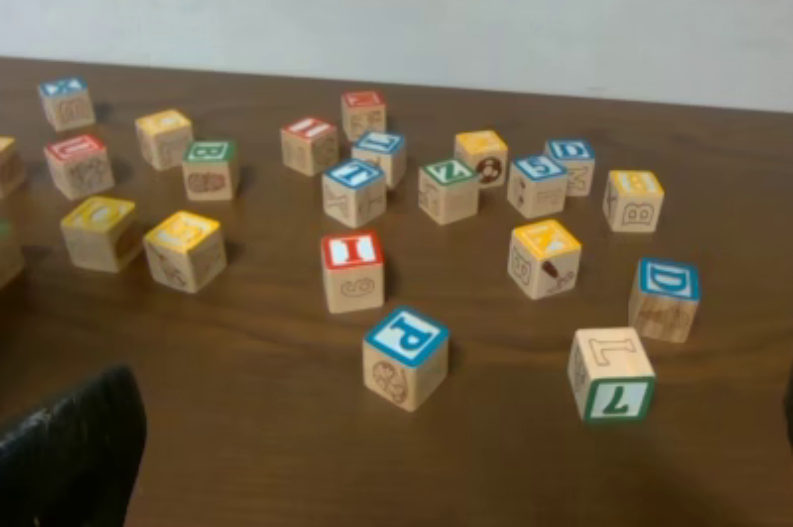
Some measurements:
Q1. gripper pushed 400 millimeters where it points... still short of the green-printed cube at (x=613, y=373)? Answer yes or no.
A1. no

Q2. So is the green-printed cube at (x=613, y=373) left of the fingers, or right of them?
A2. right

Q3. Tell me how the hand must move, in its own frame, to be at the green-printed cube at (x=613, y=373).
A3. 66 millimeters to the right, 121 millimeters down and 152 millimeters forward

